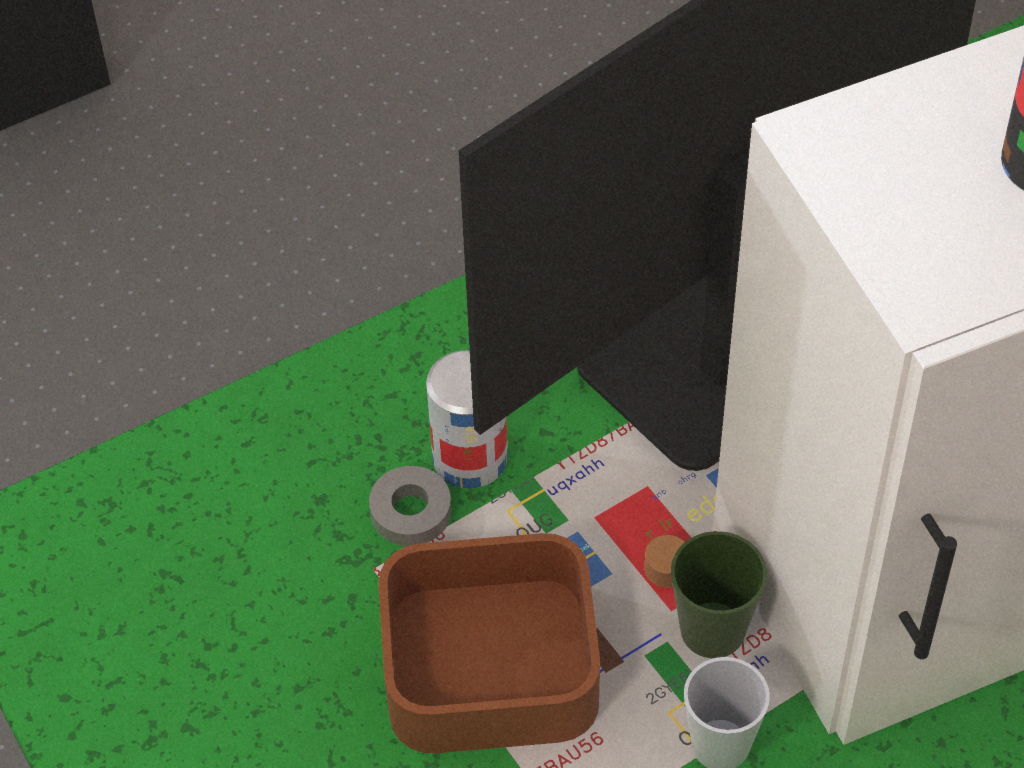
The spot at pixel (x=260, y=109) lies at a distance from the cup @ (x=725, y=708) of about 1.48m.
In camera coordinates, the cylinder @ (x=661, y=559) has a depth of 1.97m.
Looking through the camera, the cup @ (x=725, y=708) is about 1.89m away.
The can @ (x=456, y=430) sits 1.97m from the camera.
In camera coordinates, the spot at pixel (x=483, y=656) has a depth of 1.95m.
